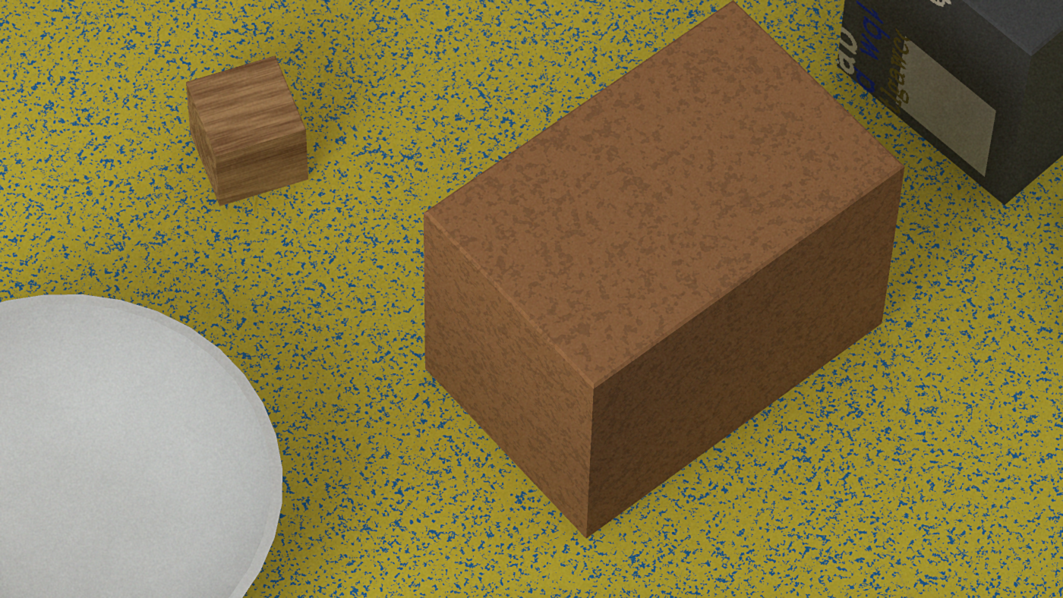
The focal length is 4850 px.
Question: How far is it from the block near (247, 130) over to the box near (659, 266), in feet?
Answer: 0.5 feet

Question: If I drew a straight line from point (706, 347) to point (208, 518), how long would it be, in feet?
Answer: 0.5 feet

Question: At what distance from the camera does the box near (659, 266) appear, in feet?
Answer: 4.1 feet

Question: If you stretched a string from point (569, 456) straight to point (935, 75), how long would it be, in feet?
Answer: 0.5 feet

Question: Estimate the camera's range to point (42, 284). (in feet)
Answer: 4.4 feet

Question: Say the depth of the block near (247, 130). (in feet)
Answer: 4.4 feet

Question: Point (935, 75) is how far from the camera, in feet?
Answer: 4.4 feet

